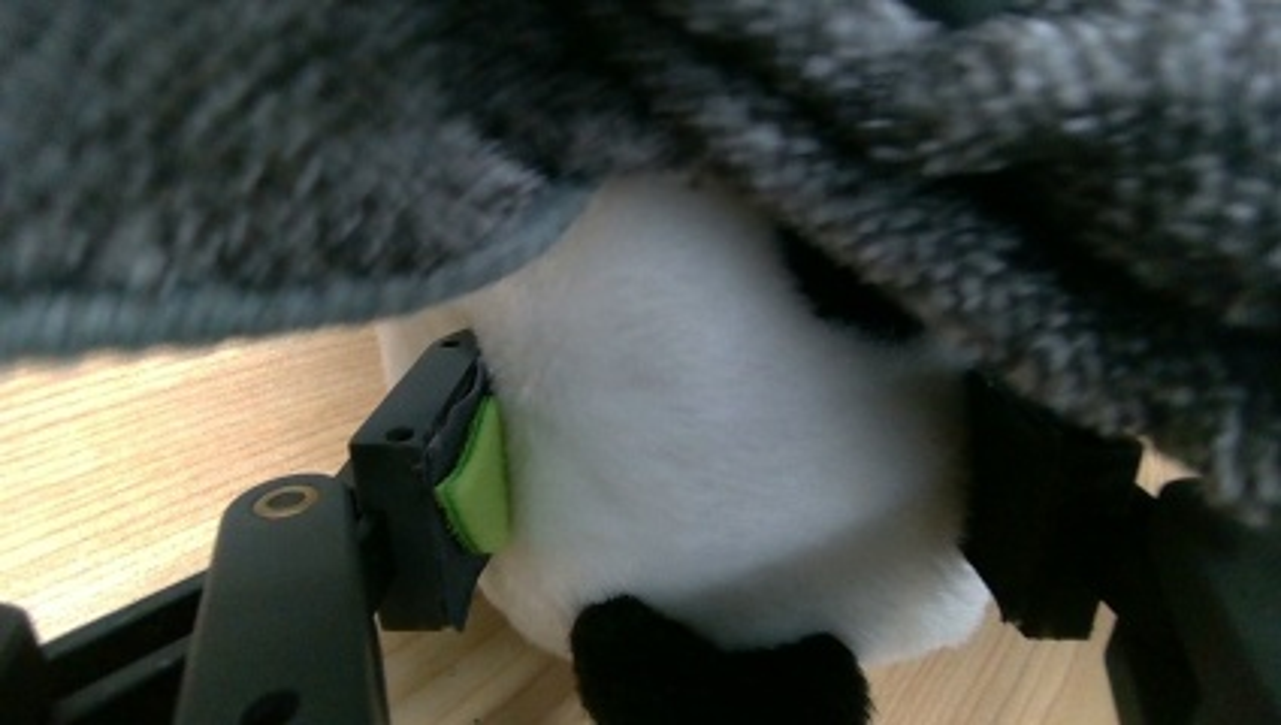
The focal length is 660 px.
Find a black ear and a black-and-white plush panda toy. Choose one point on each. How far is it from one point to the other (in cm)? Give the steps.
Black ear: pixel (660, 675), depth ≈ 7.5 cm
Black-and-white plush panda toy: pixel (732, 563), depth ≈ 7.8 cm
Difference in the image plane ≈ 1.5 cm
Depth difference = 7.8 - 7.5 = 0.3 cm
Total distance = sqrt(difference in the image plane^2 + depth difference^2) = sqrt(1.5^2 + 0.3^2) = 1.5 cm
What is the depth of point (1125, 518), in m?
0.07
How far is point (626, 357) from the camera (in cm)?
7.3
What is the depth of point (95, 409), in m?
0.12
